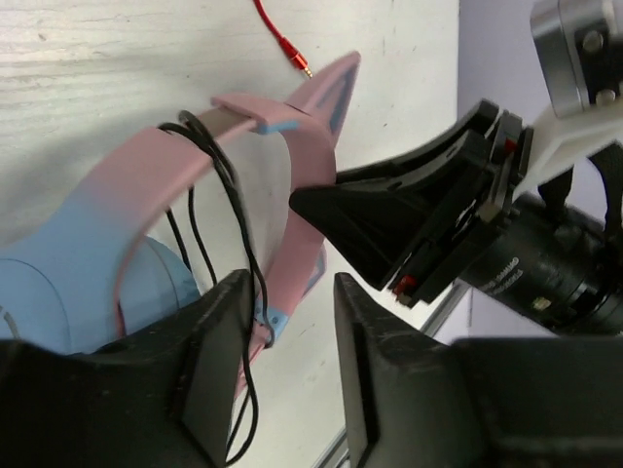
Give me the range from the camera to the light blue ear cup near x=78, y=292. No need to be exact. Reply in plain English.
I'd estimate 11 centimetres.
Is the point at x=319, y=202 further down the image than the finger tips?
No.
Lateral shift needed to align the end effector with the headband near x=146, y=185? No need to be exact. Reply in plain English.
Probably 4 centimetres to the left.
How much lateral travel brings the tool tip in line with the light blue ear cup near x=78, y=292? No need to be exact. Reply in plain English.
It comes to 6 centimetres to the left.
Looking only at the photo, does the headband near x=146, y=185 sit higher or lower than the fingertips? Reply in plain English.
In the photo, the headband near x=146, y=185 appears higher than the fingertips.
